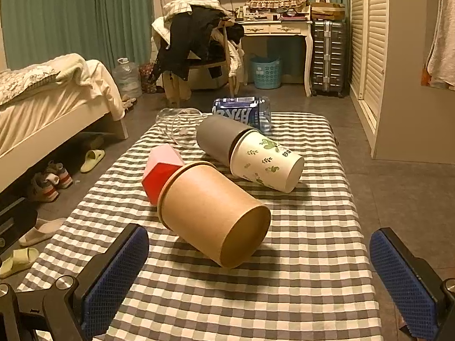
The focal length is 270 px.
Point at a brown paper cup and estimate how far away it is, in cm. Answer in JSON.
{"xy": [212, 212], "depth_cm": 22.4}
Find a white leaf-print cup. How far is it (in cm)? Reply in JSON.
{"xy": [267, 165], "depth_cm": 33.1}
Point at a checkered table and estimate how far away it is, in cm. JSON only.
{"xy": [243, 314], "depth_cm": 20.1}
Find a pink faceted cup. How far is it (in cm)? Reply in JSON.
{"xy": [158, 171], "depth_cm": 30.6}
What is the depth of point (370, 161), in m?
1.376
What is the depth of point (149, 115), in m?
2.118
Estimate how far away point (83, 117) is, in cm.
128.3
